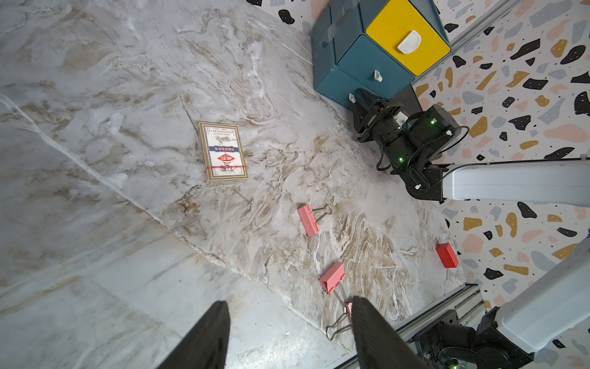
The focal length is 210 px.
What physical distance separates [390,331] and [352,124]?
53.9cm

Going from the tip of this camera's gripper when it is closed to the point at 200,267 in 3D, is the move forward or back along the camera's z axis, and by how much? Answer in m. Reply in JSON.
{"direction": "forward", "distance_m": 0.170}

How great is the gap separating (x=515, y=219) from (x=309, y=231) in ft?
2.164

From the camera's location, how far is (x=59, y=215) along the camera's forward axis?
21.2 centimetres

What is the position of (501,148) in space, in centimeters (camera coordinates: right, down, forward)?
(62.8, -12.1, 61.8)

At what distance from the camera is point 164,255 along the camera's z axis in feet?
0.816

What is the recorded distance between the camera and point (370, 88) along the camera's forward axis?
0.502 metres

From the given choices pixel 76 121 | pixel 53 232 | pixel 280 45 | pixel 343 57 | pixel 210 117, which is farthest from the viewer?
pixel 280 45

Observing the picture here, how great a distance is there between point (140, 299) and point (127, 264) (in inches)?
1.49

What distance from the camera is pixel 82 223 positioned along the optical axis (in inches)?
8.64

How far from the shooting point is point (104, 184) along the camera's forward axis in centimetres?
23.9

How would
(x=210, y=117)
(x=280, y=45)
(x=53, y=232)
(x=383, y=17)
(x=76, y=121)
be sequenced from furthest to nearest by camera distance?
(x=280, y=45), (x=383, y=17), (x=210, y=117), (x=76, y=121), (x=53, y=232)

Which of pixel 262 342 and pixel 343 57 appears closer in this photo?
pixel 262 342

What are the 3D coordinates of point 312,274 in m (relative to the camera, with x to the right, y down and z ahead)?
(0.036, 0.131, 0.350)

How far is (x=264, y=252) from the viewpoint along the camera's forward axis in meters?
0.316

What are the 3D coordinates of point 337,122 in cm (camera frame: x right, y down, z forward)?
(11.5, -16.4, 51.9)

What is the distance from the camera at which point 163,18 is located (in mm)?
344

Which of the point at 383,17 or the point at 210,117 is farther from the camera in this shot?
the point at 383,17

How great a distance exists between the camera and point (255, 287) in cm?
29.4

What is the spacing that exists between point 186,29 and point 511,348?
77.8 cm

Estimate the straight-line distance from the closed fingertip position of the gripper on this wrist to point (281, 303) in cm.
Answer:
23.7

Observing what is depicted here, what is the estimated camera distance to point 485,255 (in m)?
0.649

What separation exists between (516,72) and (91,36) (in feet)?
3.161

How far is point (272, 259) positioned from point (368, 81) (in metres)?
0.434

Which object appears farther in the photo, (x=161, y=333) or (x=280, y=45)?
(x=280, y=45)

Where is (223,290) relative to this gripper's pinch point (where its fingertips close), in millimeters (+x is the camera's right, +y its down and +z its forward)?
(-89, 70, 177)

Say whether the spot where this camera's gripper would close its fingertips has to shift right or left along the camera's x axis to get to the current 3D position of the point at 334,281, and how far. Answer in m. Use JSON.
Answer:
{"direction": "right", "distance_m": 0.075}
